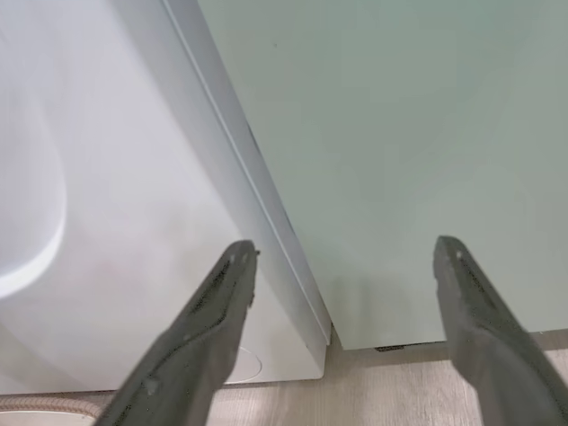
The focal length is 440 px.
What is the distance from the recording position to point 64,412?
451 millimetres

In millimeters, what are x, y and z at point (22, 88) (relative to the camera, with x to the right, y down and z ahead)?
(-160, -77, 286)

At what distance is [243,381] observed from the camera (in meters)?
0.530

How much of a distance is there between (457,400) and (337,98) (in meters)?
0.384

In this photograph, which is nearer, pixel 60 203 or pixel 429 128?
pixel 429 128

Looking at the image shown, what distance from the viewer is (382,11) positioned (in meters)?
0.209

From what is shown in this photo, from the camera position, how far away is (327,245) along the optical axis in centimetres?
34.2

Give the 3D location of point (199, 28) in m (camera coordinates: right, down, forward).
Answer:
(-0.047, -0.103, 0.246)

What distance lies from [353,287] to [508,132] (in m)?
0.186

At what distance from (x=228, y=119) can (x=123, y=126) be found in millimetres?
62

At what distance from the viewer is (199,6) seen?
219 mm

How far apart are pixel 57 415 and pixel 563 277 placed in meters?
0.480

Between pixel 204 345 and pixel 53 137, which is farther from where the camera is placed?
pixel 53 137

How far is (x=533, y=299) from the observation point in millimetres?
370

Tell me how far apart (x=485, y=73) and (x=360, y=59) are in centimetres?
7.0

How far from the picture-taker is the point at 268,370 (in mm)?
504

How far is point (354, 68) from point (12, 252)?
0.354m

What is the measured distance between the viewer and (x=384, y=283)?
370mm

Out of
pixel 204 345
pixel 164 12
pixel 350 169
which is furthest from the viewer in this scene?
pixel 350 169

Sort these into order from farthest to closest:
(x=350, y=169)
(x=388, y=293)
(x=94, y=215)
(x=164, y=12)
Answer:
(x=388, y=293)
(x=94, y=215)
(x=350, y=169)
(x=164, y=12)

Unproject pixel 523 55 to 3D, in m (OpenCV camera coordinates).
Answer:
(0.128, -0.084, 0.215)

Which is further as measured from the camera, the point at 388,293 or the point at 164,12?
the point at 388,293

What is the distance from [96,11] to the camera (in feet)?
0.731
